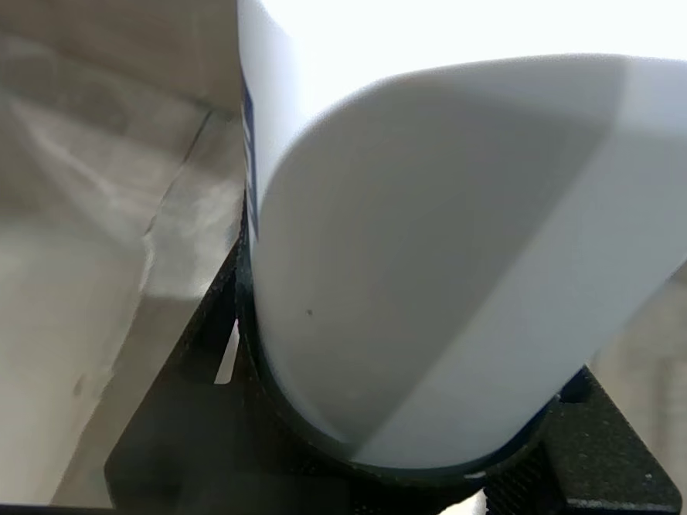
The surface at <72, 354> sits 13.1 inches from the camera.
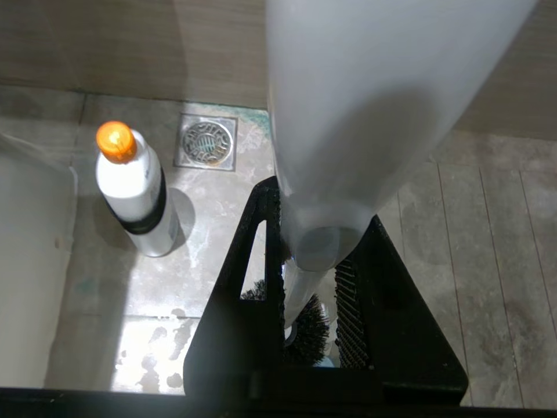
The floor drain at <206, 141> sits 25.4 inches from the camera.
